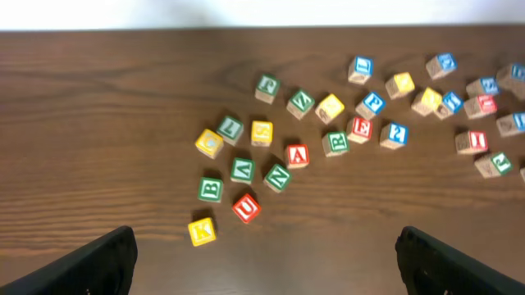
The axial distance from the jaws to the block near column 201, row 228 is 200 mm.
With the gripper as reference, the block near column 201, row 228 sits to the left.
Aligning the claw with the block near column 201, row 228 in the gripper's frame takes 84 mm left and 180 mm down.
